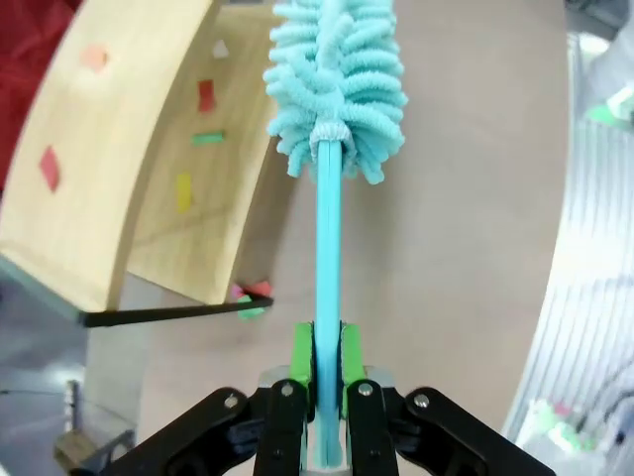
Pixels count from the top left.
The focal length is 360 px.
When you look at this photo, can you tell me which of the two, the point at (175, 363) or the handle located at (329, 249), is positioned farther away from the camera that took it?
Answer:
The point at (175, 363) is the farther one.
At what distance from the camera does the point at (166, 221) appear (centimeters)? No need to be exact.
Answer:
Roughly 41 cm.
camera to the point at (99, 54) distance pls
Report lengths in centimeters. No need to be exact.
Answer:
The camera is 24 cm from the point at (99, 54).
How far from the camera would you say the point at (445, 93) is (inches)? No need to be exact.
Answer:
I'd say 20 in.
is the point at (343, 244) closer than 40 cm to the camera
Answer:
No.
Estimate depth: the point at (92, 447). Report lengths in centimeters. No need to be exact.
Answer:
I'd estimate 160 cm.
